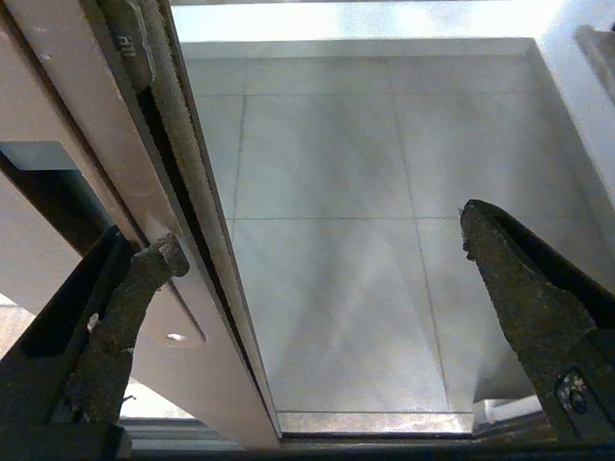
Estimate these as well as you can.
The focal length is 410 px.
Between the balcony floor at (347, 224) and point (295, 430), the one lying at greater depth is the balcony floor at (347, 224).
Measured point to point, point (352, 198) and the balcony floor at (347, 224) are 98mm apart.
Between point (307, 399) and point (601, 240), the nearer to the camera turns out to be point (307, 399).
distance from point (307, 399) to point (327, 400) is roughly 52mm
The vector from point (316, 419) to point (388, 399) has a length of 197mm.
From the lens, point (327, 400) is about 1097mm away.
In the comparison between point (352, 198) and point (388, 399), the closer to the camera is point (388, 399).
